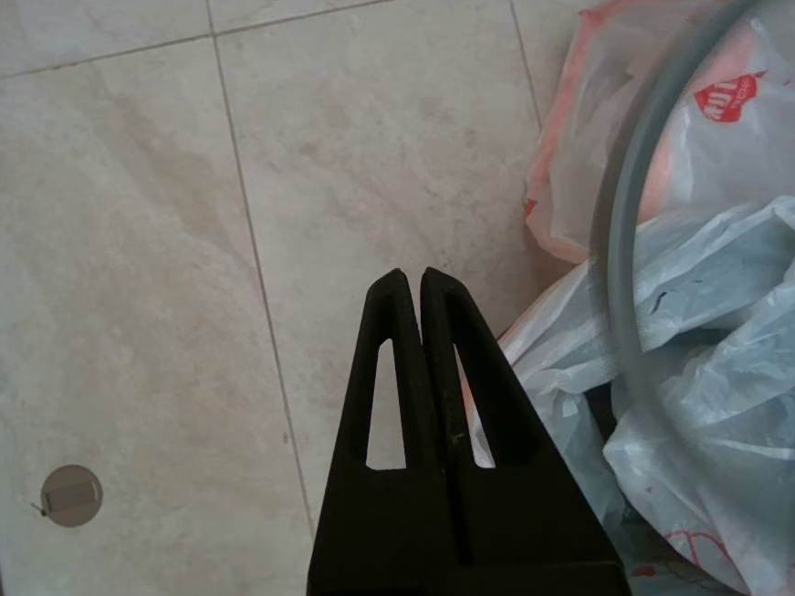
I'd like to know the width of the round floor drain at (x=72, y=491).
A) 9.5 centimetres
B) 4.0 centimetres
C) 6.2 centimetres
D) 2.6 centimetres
C
